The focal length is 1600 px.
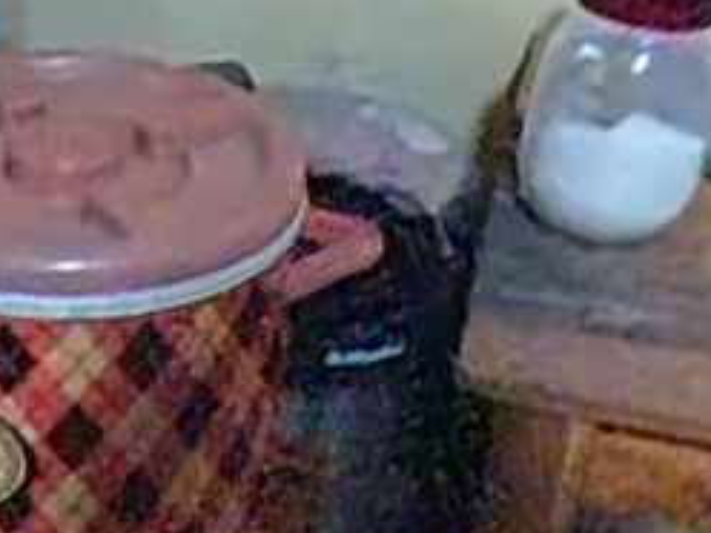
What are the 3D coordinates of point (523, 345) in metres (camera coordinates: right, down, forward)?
(0.111, 0.054, 1.108)

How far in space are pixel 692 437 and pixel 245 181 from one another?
13.79 inches

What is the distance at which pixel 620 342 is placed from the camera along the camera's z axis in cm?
111.8

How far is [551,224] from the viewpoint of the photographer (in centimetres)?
120.5

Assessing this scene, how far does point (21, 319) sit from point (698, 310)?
53.4cm

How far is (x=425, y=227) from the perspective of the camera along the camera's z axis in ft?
3.997

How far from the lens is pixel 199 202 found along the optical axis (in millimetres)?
887

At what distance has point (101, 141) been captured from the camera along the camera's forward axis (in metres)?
0.920

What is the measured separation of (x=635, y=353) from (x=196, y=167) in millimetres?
344

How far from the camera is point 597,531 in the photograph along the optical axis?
107.2 centimetres

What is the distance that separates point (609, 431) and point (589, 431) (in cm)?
1.3

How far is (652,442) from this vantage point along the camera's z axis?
1.067 metres

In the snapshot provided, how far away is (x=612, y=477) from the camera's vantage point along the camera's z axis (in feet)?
3.498

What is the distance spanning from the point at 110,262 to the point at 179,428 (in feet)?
0.354

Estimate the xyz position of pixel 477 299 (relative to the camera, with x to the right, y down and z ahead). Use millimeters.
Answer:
(83, 23, 1143)

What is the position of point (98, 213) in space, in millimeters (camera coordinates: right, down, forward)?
(-140, -30, 870)

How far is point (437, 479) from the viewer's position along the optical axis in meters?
1.015

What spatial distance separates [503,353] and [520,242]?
118 mm
